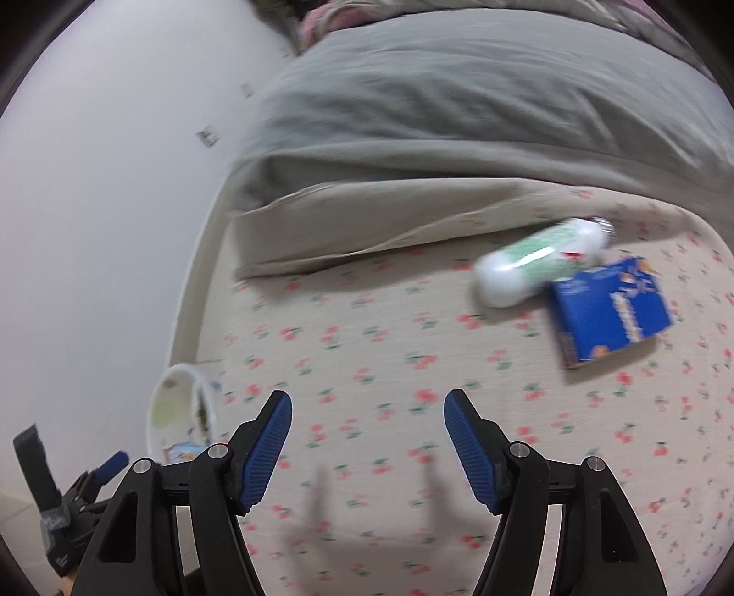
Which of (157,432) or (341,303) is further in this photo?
(157,432)

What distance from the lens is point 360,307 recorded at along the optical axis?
8.85 inches

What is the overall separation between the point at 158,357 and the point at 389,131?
782 mm

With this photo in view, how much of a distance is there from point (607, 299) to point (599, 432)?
0.089 meters

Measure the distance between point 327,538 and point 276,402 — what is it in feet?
0.498

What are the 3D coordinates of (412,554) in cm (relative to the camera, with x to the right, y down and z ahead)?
(3.1, 16.1, 14.6)

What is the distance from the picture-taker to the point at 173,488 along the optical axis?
5.7 centimetres

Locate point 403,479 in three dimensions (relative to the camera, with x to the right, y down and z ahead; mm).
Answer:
(24, 106, 170)

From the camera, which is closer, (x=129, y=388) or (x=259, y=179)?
(x=259, y=179)

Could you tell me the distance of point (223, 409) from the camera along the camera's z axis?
0.235 m

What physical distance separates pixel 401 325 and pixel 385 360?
1.12 inches

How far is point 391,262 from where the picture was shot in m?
0.227

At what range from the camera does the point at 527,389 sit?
0.162 metres

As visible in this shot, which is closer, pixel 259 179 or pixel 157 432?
pixel 259 179

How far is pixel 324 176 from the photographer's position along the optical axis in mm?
174

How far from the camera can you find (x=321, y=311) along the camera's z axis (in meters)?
0.236

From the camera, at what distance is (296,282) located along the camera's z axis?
0.821ft
